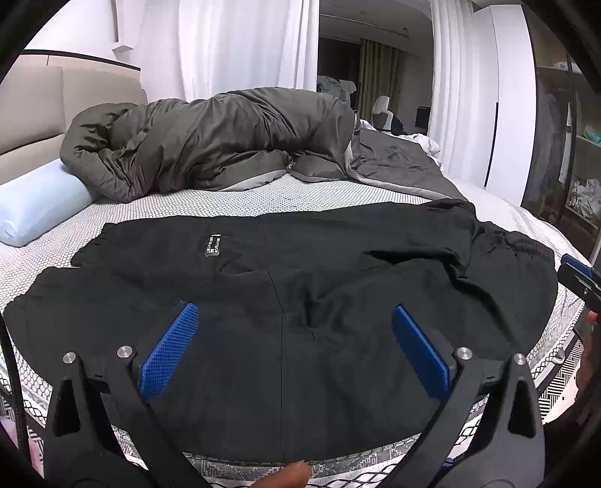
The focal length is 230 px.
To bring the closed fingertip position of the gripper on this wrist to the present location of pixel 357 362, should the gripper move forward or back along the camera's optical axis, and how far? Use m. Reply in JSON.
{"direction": "forward", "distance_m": 0.033}

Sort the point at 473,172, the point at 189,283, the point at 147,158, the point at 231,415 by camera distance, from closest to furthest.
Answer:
the point at 231,415
the point at 189,283
the point at 147,158
the point at 473,172

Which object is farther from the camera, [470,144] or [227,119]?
[470,144]

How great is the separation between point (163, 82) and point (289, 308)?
2.021 meters

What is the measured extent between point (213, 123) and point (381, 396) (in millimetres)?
677

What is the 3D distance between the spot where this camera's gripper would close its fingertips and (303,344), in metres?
0.071

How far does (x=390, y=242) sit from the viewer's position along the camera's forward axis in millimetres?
322

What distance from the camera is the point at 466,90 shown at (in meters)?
1.402

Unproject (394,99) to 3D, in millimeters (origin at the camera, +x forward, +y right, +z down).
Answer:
(3749, 2016, -2864)

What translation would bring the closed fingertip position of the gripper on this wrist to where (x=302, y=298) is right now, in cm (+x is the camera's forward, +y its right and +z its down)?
(9.2, 0.8, 2.3)

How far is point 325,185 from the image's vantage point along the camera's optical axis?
2.176 ft

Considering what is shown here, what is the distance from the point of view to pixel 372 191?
63.3 centimetres

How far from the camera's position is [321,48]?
3.159 meters

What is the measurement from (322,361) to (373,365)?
0.140 feet

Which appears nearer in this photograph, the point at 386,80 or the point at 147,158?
the point at 147,158

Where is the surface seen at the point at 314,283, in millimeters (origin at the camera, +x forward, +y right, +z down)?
(240, 21, 46)

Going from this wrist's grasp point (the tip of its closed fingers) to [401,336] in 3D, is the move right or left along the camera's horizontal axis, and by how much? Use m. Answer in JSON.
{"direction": "right", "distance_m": 0.051}

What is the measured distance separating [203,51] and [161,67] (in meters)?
0.372

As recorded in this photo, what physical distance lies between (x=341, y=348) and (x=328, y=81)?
397.0 centimetres

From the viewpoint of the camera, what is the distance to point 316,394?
0.459 ft

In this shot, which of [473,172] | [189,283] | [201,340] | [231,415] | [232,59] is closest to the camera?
[231,415]

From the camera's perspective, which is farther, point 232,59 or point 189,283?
point 232,59

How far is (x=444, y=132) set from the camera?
1.673m

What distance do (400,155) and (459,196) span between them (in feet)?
1.183

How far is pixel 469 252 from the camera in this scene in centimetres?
28.5

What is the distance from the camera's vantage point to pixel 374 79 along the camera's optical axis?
3.478 m

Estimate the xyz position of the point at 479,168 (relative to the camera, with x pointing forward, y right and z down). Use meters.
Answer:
(1.665, 1.819, -0.712)
